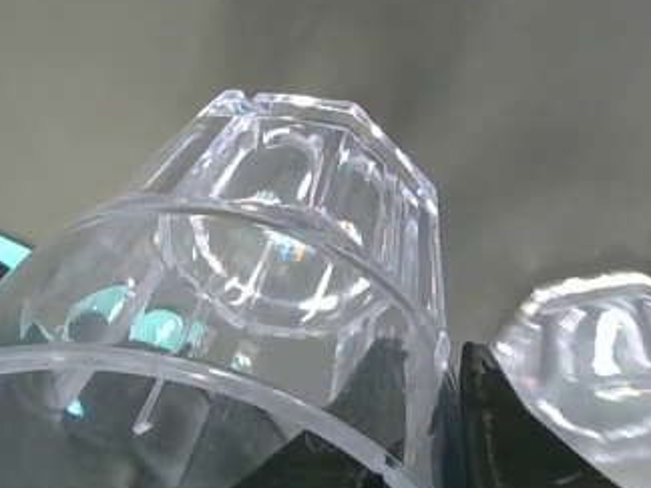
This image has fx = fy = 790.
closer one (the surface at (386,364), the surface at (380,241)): surface at (386,364)
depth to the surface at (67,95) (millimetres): 213
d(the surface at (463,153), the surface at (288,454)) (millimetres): 118
